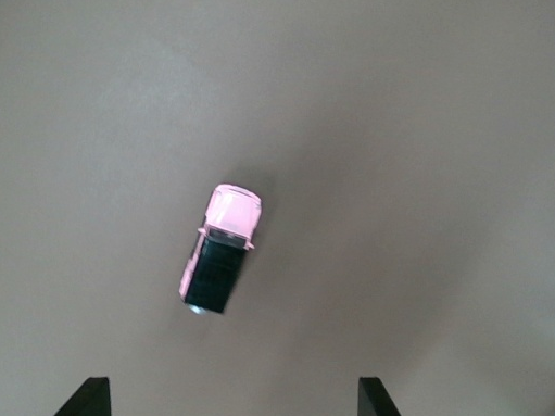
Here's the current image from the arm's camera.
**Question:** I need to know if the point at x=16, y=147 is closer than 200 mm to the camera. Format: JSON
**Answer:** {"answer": false}

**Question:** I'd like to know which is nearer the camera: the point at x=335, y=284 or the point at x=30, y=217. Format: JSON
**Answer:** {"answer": "point at x=30, y=217"}

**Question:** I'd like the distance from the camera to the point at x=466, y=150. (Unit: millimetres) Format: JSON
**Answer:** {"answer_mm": 472}

